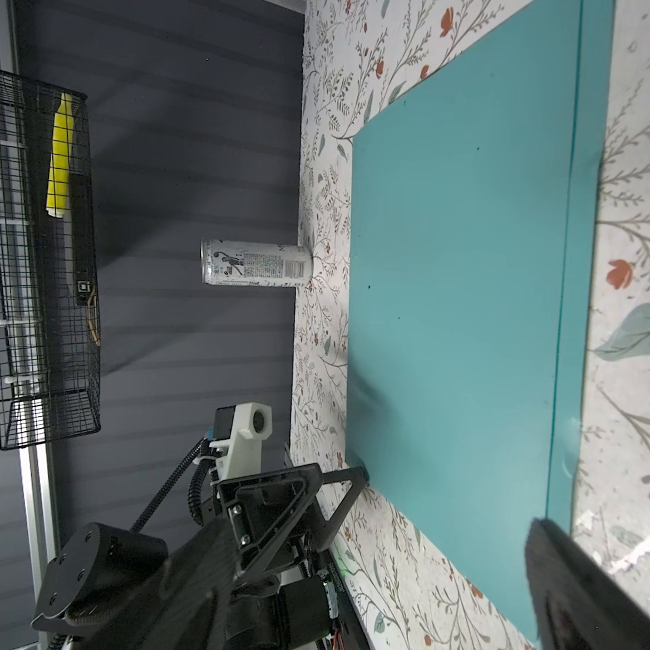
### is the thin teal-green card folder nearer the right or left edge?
right

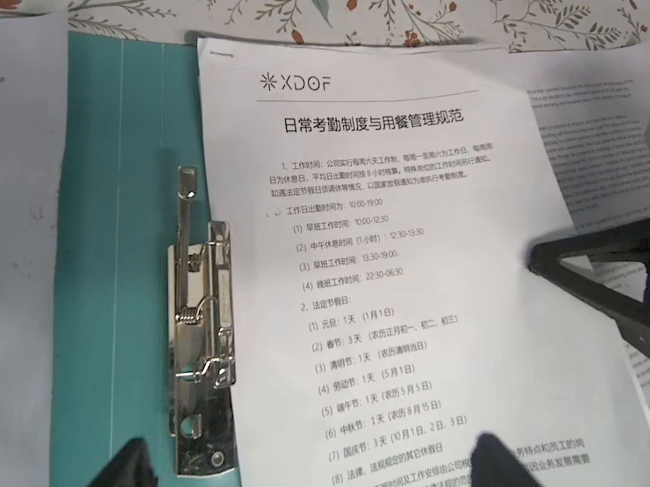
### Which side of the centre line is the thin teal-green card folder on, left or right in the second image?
left

